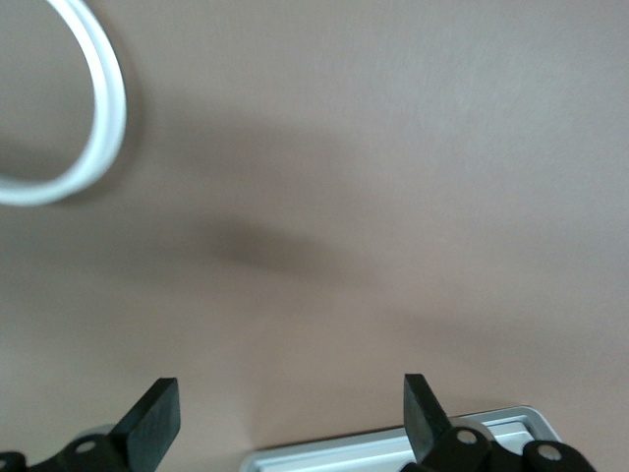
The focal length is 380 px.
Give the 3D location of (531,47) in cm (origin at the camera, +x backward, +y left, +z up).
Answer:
(-25.3, -14.3, 12.9)

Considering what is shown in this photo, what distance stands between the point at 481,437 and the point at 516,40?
0.254m

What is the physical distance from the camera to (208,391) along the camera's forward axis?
362mm

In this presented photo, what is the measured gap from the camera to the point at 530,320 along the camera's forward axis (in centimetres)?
32.6

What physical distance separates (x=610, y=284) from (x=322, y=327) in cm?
24.2

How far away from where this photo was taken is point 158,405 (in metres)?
0.131

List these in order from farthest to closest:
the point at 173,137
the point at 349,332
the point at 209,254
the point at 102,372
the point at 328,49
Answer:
the point at 102,372 → the point at 349,332 → the point at 209,254 → the point at 173,137 → the point at 328,49

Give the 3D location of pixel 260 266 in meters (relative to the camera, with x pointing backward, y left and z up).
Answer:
(-0.314, 0.047, -0.022)

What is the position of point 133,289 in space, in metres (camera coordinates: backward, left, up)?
(-0.324, 0.158, -0.042)

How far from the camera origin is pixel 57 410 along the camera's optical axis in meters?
0.375

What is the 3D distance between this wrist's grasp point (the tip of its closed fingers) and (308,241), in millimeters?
154

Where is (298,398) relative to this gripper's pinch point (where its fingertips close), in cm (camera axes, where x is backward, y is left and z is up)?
(-19.8, 0.8, -8.9)

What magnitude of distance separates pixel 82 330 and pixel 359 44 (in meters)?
0.332

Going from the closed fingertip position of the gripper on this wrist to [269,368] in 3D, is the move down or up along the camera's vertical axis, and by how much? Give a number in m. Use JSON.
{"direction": "down", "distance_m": 0.056}

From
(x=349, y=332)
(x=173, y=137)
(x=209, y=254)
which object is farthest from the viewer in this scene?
(x=349, y=332)

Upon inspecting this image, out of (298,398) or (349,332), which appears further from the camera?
(298,398)

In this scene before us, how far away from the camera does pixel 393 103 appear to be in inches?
10.52

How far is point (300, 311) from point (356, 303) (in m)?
0.048

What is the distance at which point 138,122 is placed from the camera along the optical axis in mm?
276

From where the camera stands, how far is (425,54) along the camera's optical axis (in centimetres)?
25.6

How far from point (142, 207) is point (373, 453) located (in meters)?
0.299

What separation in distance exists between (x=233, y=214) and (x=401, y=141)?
0.139 m

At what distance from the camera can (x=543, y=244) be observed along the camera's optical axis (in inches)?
11.86

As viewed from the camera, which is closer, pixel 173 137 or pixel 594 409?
pixel 173 137

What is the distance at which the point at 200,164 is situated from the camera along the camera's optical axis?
28.5cm

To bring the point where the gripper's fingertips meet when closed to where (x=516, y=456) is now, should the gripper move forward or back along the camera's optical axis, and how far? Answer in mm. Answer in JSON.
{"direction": "back", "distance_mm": 62}

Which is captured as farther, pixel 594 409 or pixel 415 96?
pixel 594 409
